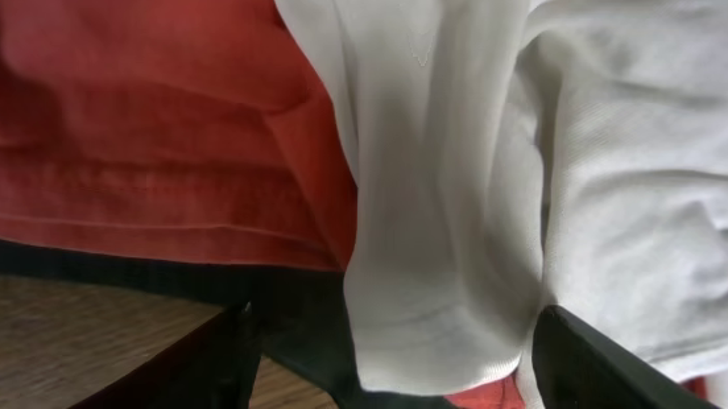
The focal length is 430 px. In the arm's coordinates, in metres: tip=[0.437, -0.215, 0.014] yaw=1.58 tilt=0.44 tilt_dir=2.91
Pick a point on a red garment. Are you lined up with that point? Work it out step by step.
Red garment: at (160, 156)
Going straight down, the gripper lands at: (394, 327)
Offset right in the image ~ -0.055 m
Offset up in the image ~ 0.038 m
Image right, in the arm's axes = (cos(yaw), sin(yaw)) = (cos(1.58), sin(1.58)) = (-0.009, 1.000)
Image up, in the arm's axes = (-sin(yaw), cos(yaw)) = (-1.000, -0.009)
Move = offset right * image right + offset up * image up = -0.055 * (-0.009, 1.000) + 0.038 * (-1.000, -0.009) = (-0.038, -0.055) m
New position = tip + move = (0.437, -0.215) + (-0.038, -0.055) = (0.399, -0.270) m
Length of the move = sqrt((-0.038)**2 + (-0.055)**2) = 0.067 m
Lined up (within 0.02 m)? 0.067 >= 0.02, so no
